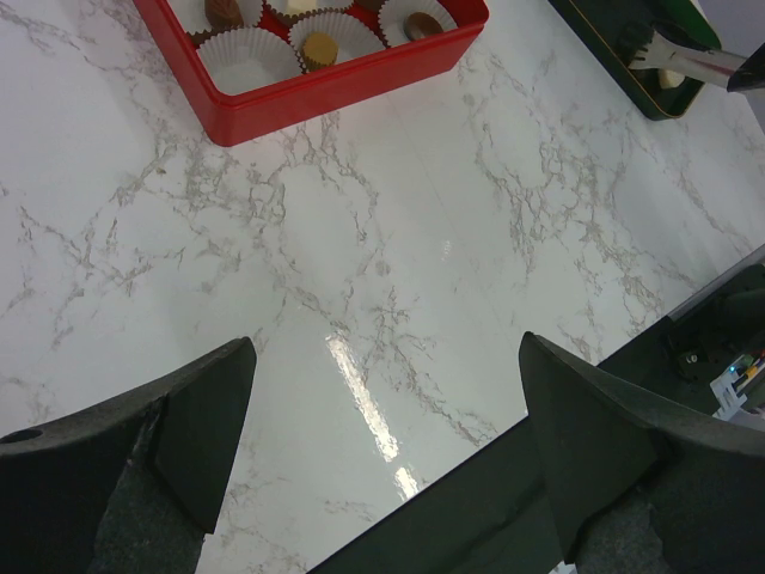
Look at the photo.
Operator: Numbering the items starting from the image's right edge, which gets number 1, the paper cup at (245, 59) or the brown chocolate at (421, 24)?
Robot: the brown chocolate
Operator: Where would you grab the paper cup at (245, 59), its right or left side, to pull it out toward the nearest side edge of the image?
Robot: left
